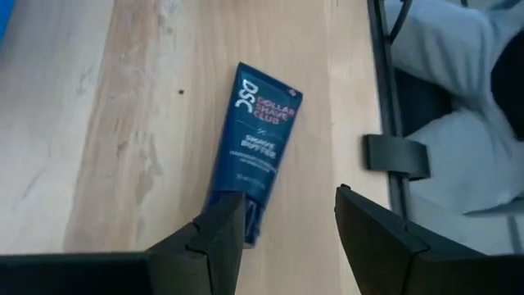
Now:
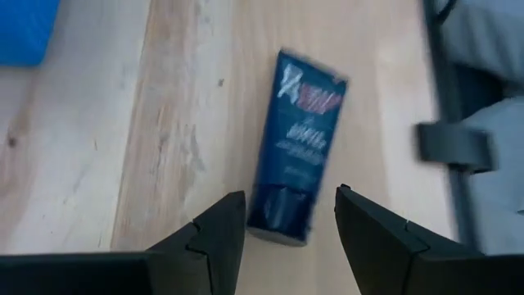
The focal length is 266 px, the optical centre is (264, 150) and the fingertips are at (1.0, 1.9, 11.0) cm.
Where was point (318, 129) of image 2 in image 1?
[272, 138]
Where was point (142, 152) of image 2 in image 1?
[99, 158]
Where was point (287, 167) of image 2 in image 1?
[238, 175]
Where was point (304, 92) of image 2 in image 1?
[261, 102]
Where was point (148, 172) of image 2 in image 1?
[105, 178]
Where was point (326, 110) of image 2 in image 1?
[281, 119]
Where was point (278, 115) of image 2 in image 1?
[235, 125]
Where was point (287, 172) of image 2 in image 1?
[239, 179]
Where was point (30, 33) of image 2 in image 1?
out of view
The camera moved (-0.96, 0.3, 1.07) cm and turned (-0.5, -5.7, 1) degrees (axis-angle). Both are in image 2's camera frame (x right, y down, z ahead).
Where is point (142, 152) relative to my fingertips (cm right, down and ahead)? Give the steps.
In image 1: (99, 158)
Lens distortion: small
Corrected for the turn = (99, 158) rotated by (0.5, 5.7, -1) degrees = (134, 158)
Disparity in x = 134 - 142 = -8 px, too small to triangulate
Estimated depth ≈ 12.6 cm
Right of the camera = (x - centre x) * depth / focal length = (142 - 264) * 12.6 / 266 = -5.8 cm
Down from the camera = (y - centre y) * depth / focal length = (152 - 150) * 12.6 / 266 = 0.1 cm
Offset = (right, down, depth) - fingertips = (-5.8, 0.1, 12.6) - (1.0, 1.9, 11.0) = (-6.8, -1.8, 1.6) cm
Is that point where the fingertips would close? no
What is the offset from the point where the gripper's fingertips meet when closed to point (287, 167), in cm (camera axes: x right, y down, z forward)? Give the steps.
In image 1: (238, 175)
Lens distortion: small
Corrected for the turn = (238, 175) rotated by (0.5, 5.7, -1) degrees = (265, 173)
Disparity in x = 265 - 287 = -22 px
Pixels from centre = 265 - 264 = 1 px
Depth = (focal length * move right - pixels from centre * move ahead) / disparity = (266 * (-0.96) - 1 * 1.07) / (-22) = (-255.36 - 1.07) / (-22) = -256.43 / (-22) = 11.7 cm
Right of the camera = (x - centre x) * depth / focal length = (287 - 264) * 11.7 / 266 = 1.0 cm
Down from the camera = (y - centre y) * depth / focal length = (167 - 150) * 11.7 / 266 = 0.7 cm
Offset = (right, down, depth) - fingertips = (1.0, 0.7, 11.7) - (1.0, 1.9, 11.0) = (0.0, -1.2, 0.7) cm
Is that point where the fingertips would close? maybe
